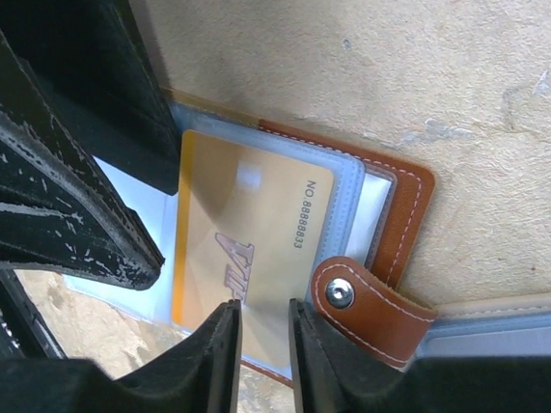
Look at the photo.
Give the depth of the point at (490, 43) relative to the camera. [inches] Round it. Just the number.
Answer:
4
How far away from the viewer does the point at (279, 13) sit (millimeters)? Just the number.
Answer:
131
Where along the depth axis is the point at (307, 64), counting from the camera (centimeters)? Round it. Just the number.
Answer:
13
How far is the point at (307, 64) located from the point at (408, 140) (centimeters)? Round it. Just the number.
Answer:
4
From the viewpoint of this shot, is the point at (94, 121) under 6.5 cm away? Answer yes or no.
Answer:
no
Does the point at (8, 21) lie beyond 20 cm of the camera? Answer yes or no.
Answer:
no
